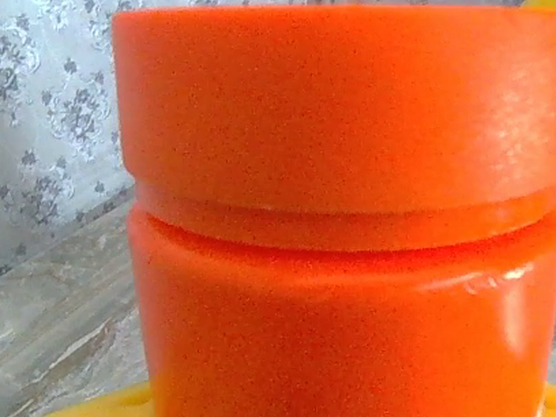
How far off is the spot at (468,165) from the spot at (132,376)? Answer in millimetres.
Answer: Best guess: 406 millimetres.
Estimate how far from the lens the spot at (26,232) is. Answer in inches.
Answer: I'd say 20.2 inches.
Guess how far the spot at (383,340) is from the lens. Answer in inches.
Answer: Around 1.8 inches.
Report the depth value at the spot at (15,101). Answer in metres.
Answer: It's about 0.456 metres away.
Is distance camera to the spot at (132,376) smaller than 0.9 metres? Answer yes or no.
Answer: Yes
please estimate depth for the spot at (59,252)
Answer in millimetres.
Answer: Approximately 508 millimetres.
